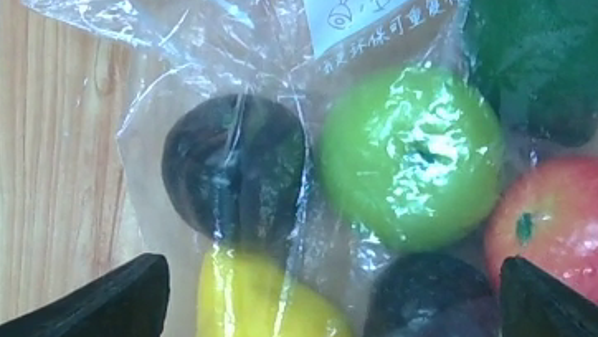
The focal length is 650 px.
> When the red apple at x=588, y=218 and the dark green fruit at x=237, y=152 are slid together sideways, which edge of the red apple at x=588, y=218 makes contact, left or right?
left
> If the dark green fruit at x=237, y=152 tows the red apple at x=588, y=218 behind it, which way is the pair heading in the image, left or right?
left
